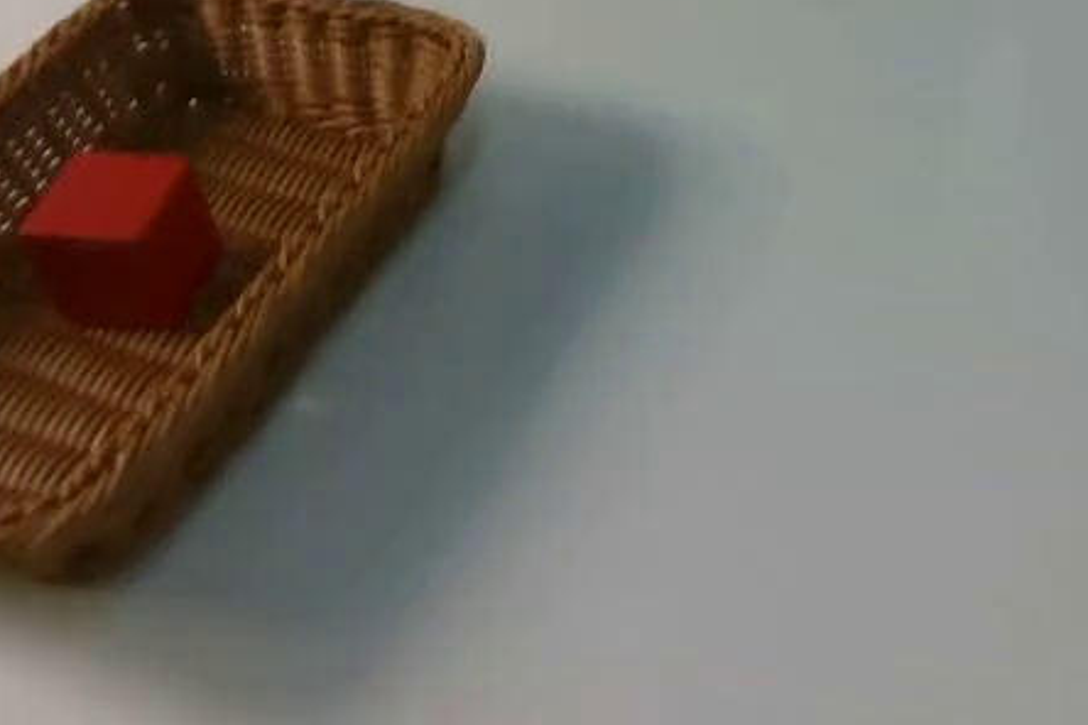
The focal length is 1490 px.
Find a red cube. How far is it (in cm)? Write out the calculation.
Location: (123, 236)
Endpoints: (120, 153), (120, 326)
Size in pixels = 326 - 153 = 173 px
Physical size ≈ 7.1 cm
Distance = focal length · physical size / size in pixels = 1490 · 7.1 / 173 = 61.2 cm
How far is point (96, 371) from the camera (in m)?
0.588
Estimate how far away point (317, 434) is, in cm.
56.7
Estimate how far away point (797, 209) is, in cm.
64.0
